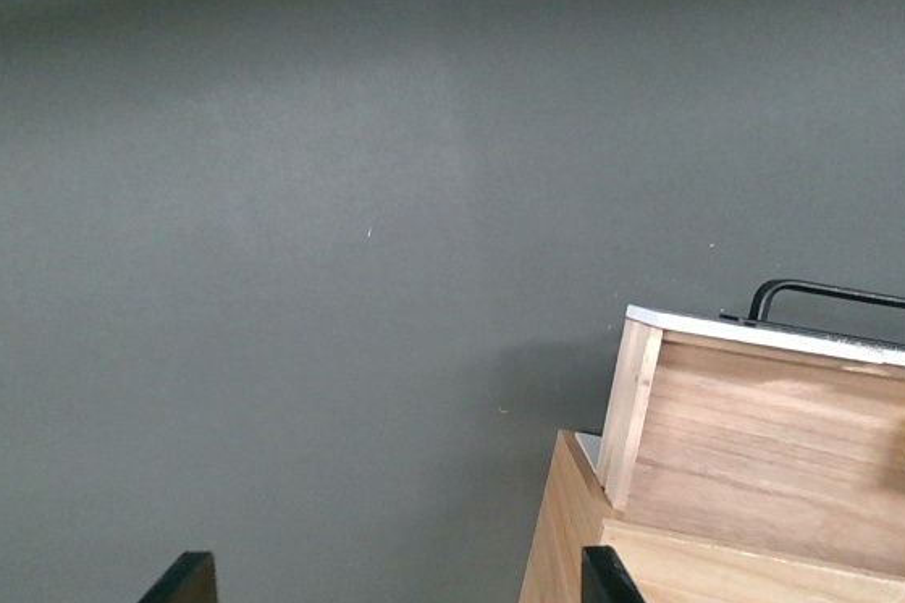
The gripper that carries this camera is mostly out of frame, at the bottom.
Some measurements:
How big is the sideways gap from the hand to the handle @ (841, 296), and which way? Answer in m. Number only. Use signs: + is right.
0.280
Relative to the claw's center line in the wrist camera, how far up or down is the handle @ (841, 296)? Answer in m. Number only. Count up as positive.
0.077
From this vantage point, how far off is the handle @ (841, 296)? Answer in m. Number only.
0.420
